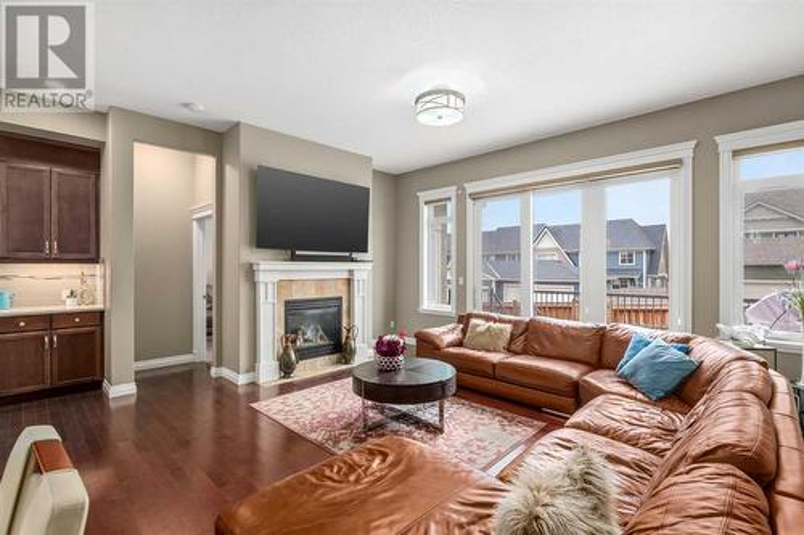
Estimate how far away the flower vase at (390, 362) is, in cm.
328.3
